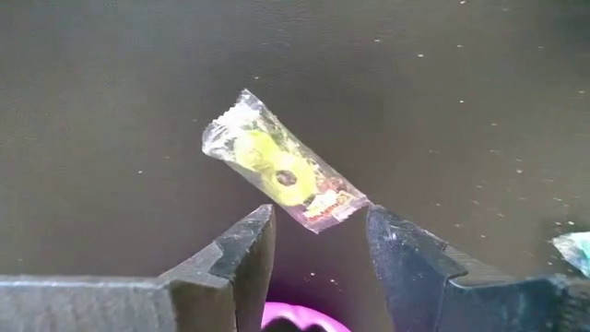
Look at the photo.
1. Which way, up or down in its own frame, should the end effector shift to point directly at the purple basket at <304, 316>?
Down.
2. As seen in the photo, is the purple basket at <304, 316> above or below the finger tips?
Below.
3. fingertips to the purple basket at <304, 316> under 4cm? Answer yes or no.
No.
